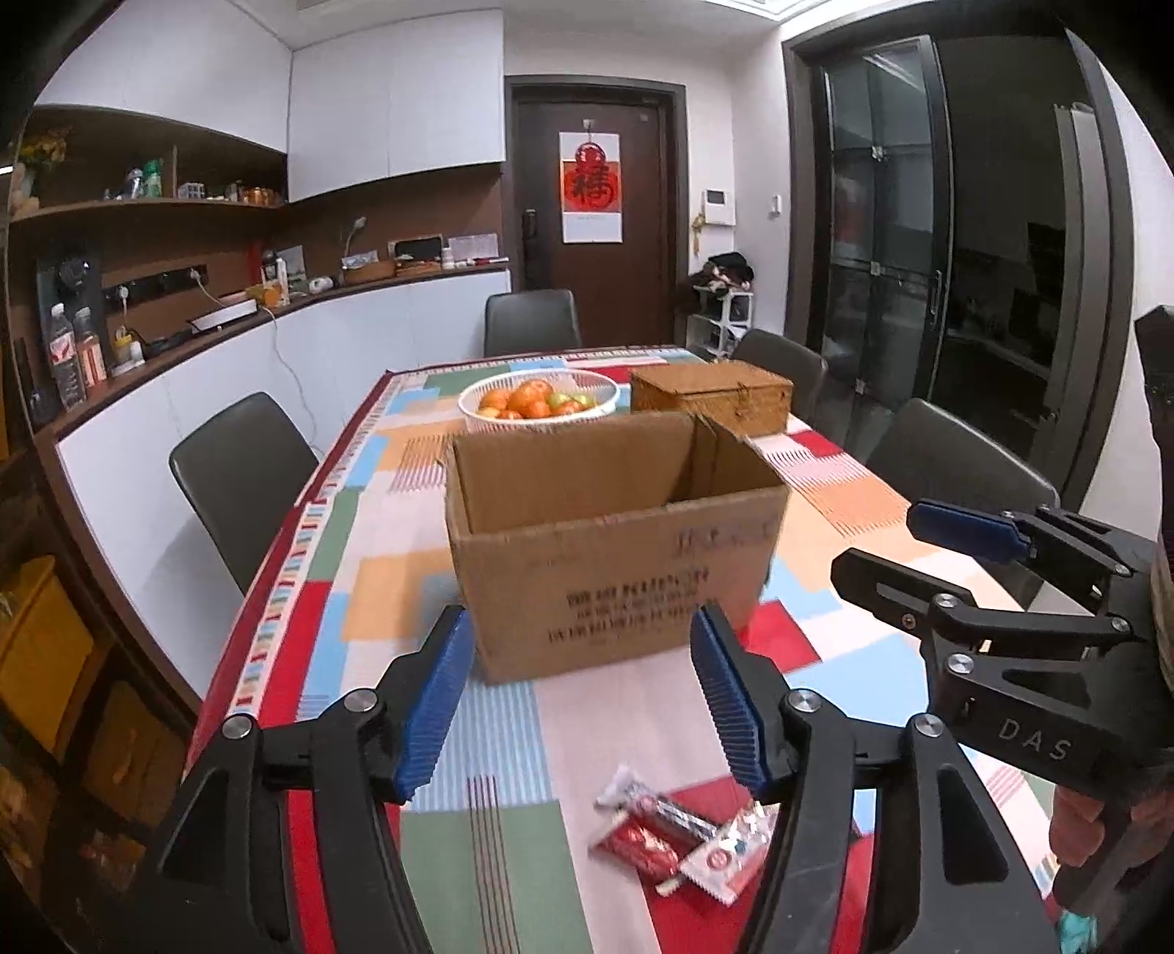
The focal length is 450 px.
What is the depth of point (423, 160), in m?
1.441
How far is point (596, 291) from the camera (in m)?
2.378
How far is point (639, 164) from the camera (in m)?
2.005
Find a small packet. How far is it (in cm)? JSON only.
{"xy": [727, 862], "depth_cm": 18.4}
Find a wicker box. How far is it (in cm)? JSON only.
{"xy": [748, 398], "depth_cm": 67.2}
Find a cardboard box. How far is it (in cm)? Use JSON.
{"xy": [588, 538], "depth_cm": 26.7}
